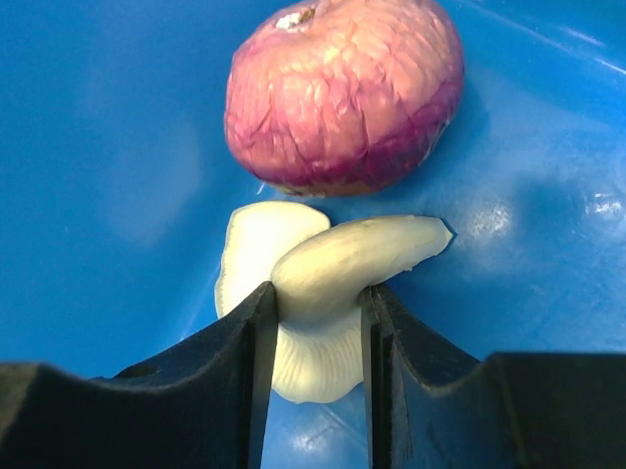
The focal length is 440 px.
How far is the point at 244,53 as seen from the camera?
124 millimetres

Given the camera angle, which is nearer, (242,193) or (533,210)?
(533,210)

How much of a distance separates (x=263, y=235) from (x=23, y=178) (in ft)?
0.242

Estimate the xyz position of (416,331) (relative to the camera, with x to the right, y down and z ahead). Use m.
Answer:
(0.023, 0.022, 0.095)

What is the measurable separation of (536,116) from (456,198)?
0.037 metres

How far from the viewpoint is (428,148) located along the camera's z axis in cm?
12.0

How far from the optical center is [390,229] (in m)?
0.137

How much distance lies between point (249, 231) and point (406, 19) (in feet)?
0.300

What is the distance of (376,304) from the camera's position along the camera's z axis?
0.388 feet

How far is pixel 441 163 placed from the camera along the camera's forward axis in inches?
6.01

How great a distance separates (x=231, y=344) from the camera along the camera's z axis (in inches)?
3.51

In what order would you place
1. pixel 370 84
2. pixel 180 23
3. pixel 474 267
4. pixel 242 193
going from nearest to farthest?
pixel 370 84, pixel 180 23, pixel 474 267, pixel 242 193

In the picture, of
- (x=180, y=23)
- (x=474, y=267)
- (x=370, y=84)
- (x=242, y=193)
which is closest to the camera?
(x=370, y=84)

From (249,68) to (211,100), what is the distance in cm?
3.3

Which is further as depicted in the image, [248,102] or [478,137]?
[478,137]

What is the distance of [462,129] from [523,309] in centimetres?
6.5

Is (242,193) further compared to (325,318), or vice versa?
(242,193)

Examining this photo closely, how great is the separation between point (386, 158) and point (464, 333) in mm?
75

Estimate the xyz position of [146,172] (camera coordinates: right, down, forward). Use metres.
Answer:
(-0.055, -0.020, 0.148)

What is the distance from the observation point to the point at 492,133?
0.474ft

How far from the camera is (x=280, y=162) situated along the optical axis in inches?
4.56

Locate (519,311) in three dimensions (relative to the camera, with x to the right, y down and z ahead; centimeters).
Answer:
(7.0, 2.6, 14.1)

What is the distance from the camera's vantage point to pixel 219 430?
6.8 cm
